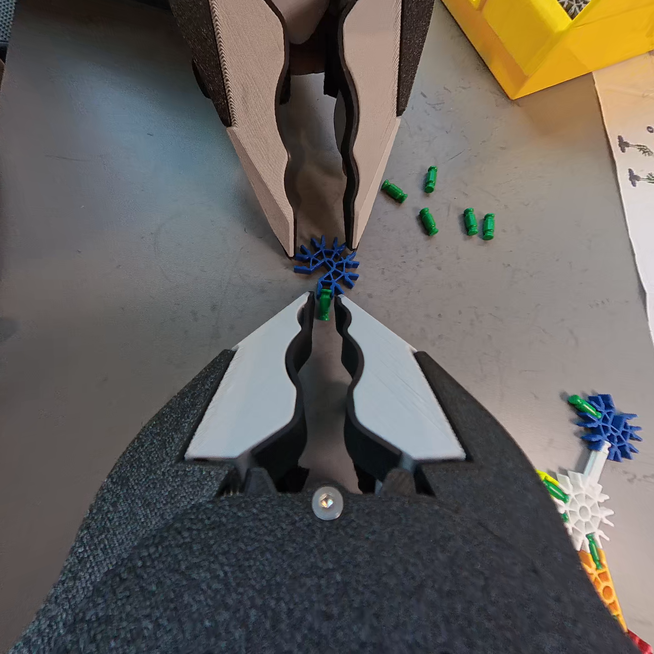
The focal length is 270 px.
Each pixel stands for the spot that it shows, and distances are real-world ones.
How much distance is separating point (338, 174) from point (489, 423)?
167 millimetres

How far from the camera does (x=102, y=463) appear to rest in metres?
0.127

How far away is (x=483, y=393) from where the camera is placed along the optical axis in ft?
0.531

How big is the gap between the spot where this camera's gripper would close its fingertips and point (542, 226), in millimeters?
168

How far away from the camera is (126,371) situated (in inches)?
5.37

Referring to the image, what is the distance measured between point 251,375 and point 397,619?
0.064 metres

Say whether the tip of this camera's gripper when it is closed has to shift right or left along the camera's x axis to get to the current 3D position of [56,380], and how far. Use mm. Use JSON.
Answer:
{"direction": "left", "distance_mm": 129}

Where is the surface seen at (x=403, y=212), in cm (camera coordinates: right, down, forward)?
(5.0, -7.5, 18.0)

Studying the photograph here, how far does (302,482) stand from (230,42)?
0.187 metres

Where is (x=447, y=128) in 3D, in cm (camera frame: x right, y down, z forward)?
(8.7, -14.4, 19.9)

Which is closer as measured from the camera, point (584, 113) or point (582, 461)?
point (582, 461)

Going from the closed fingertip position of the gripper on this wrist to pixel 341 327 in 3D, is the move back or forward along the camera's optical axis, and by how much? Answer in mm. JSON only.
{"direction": "back", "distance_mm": 25}

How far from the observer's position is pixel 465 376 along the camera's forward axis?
162 millimetres

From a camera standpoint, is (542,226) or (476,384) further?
(542,226)

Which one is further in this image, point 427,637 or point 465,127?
point 465,127

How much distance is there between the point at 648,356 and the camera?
18.4cm

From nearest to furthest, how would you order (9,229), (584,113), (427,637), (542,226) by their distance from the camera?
(427,637) < (9,229) < (542,226) < (584,113)

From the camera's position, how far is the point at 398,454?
2.54 inches

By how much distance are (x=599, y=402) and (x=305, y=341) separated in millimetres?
186

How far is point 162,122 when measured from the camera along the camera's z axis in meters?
0.167

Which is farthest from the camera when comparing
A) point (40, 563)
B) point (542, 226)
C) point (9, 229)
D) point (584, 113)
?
point (584, 113)

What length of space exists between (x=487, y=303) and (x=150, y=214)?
20.8 centimetres

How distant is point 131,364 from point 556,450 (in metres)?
0.240

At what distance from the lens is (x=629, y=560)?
154 mm

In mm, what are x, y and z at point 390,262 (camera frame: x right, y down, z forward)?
(40, -40, 171)

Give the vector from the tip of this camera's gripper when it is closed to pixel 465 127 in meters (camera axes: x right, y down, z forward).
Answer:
(0.102, -0.133, 0.050)

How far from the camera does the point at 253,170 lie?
0.406 feet
